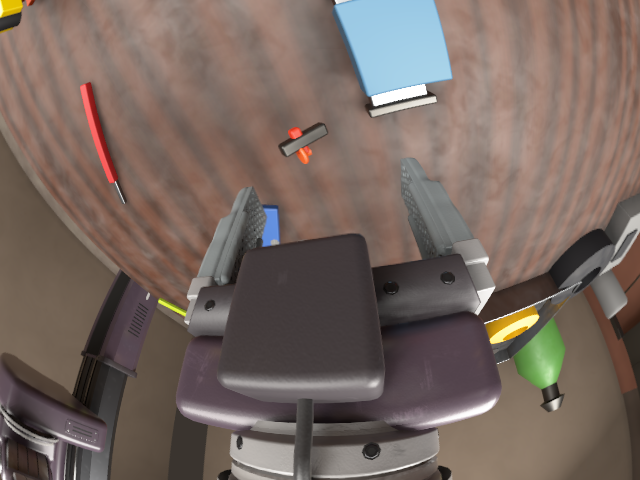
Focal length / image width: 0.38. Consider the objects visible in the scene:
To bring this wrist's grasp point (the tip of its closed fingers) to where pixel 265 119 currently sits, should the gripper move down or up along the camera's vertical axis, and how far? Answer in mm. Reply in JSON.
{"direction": "up", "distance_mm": 75}

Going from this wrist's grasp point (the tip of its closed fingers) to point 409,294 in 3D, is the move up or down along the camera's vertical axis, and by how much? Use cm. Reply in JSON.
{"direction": "down", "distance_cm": 4.9}

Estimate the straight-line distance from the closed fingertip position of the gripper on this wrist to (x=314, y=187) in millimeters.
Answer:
97

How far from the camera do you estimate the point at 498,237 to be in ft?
0.981

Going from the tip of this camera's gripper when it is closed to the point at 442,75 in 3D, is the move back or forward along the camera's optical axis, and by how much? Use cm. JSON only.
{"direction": "back", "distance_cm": 3.7}

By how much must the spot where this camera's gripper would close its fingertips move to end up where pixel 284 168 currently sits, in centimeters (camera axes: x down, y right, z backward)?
(-3.8, -4.1, -7.8)

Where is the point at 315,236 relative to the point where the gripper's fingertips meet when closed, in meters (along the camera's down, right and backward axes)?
(0.029, -0.011, -0.145)

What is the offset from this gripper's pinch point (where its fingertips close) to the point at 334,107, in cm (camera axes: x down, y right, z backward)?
(-8.1, 0.7, -3.4)

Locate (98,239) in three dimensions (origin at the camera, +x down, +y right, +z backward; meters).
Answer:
(-0.001, -0.392, -0.304)

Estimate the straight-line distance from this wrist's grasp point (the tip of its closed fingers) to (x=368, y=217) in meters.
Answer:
0.133

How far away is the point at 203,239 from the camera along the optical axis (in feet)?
0.996

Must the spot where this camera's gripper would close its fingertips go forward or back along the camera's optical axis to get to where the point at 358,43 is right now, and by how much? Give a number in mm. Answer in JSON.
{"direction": "back", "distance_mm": 46}

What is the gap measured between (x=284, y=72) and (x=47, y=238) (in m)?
2.300

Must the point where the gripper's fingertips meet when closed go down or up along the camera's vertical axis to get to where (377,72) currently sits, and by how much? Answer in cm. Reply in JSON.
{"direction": "up", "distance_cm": 6.9}

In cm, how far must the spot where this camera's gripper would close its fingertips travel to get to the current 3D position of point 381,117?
9.9

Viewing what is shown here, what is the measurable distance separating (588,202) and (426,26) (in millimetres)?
439

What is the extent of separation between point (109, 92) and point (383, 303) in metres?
0.304

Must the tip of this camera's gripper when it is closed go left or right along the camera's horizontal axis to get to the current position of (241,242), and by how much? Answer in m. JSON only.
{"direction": "left", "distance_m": 0.047}

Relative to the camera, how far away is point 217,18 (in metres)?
0.125

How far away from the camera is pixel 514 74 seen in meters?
0.142
